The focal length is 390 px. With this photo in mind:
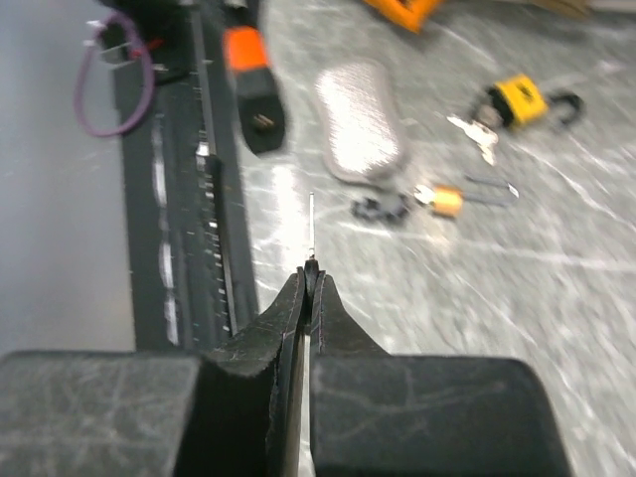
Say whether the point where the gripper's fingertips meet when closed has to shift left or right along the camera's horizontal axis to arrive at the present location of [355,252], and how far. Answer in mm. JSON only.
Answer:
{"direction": "right", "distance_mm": 38}

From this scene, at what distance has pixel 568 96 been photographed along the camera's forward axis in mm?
403

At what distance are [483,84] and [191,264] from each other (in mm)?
390

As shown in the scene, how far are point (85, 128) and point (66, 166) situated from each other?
5.8 cm

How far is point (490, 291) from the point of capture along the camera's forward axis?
0.39 meters

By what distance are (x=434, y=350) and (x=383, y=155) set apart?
20.8 cm

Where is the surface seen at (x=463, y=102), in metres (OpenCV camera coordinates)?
(0.154, -0.149, 0.433)

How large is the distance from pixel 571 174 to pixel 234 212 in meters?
0.37

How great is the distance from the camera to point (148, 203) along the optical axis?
0.48 m

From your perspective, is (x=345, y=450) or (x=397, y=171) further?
(x=397, y=171)

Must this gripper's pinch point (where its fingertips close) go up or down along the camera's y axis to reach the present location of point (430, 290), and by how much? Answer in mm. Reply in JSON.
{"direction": "down", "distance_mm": 37}

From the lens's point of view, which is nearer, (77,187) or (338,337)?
(338,337)

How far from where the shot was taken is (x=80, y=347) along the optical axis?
0.46 meters

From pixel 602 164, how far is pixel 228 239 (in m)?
0.41

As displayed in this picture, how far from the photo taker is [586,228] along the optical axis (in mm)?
379

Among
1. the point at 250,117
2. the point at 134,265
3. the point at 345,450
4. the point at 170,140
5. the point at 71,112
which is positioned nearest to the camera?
the point at 345,450

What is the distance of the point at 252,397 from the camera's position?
1.80 inches

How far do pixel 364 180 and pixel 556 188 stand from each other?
0.639 ft

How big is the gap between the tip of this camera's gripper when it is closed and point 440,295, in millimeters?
276

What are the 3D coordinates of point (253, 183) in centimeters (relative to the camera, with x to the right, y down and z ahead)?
(-8.5, -6.3, 46.4)

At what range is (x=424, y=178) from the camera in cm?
42.3

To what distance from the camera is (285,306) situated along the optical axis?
10.9 centimetres

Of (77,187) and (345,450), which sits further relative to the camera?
(77,187)

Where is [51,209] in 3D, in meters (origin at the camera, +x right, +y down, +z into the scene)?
(-0.365, -0.036, 0.515)

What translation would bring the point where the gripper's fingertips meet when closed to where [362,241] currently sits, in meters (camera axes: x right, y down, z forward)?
(0.045, -0.013, 0.273)

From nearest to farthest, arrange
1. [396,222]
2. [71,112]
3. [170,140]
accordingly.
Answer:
[396,222] → [170,140] → [71,112]

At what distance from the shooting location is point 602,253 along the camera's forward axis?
0.37 meters
